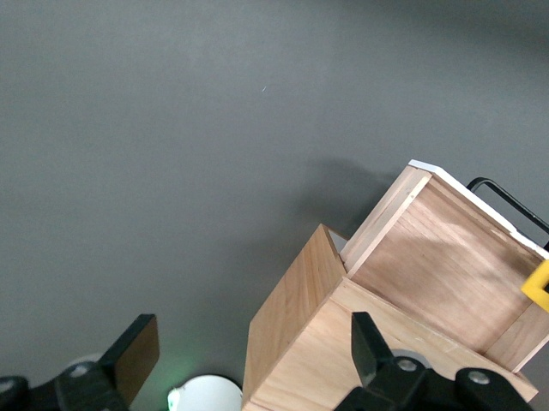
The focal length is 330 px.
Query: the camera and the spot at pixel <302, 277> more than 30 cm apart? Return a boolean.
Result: true
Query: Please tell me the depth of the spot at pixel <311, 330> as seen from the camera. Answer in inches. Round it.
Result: 17 in
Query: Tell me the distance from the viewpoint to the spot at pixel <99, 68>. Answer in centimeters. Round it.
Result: 53 cm
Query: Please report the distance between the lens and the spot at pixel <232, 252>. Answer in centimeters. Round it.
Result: 63 cm
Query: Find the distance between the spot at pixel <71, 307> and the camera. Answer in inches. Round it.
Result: 26 in
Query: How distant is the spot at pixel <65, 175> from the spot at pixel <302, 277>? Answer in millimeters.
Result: 454 mm
